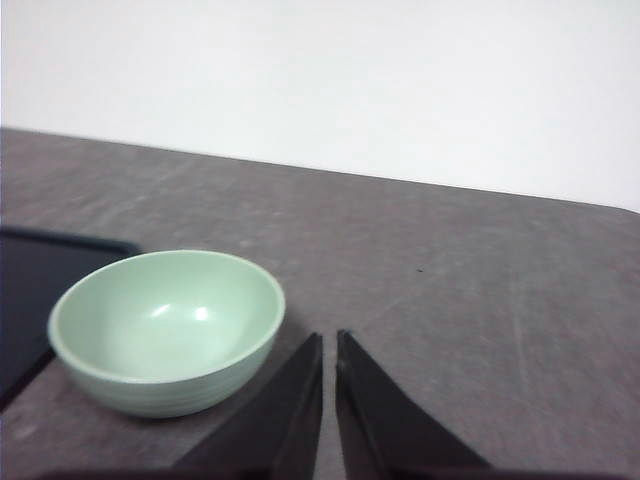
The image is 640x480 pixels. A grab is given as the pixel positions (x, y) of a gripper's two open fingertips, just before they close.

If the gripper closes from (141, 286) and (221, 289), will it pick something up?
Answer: No

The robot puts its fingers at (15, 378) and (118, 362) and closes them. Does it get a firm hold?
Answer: Yes

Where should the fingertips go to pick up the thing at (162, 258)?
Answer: [[224, 334], [309, 321]]

